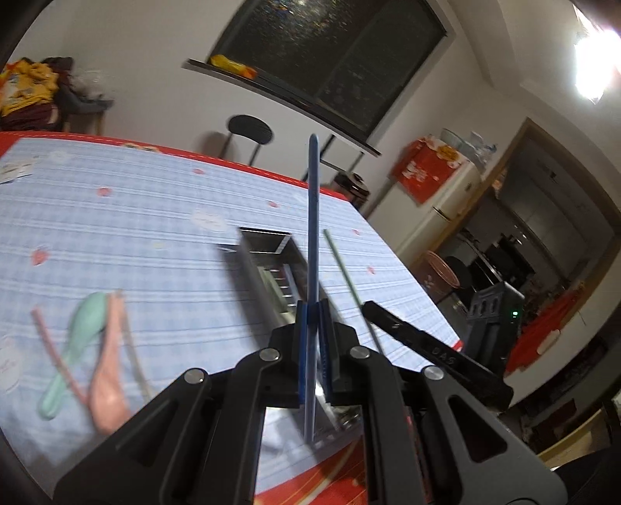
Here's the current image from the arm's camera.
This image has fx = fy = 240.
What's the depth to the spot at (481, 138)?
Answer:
approximately 141.4 cm
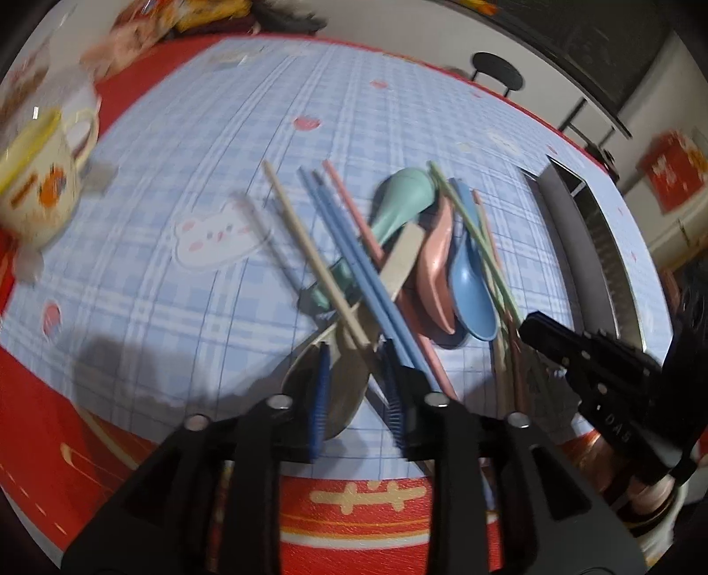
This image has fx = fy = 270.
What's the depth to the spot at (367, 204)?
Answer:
approximately 19.0 cm
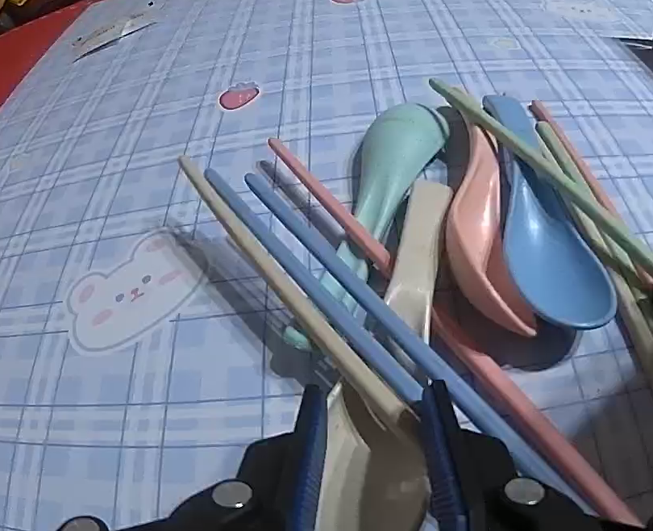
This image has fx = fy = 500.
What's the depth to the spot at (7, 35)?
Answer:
approximately 53.5 cm
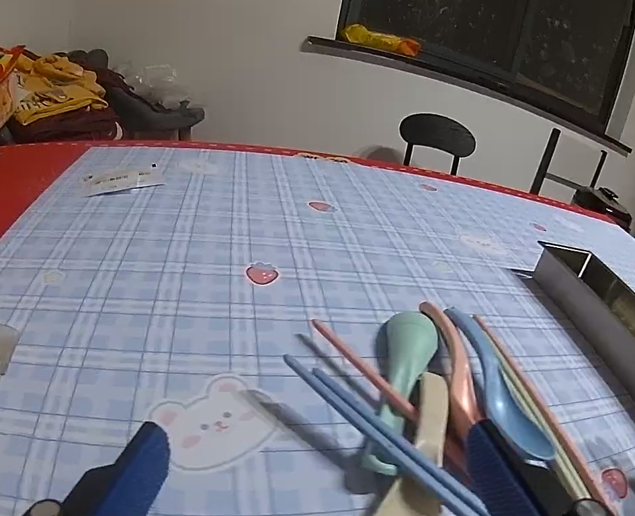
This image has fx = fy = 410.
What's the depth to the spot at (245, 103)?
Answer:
approximately 125.2 cm
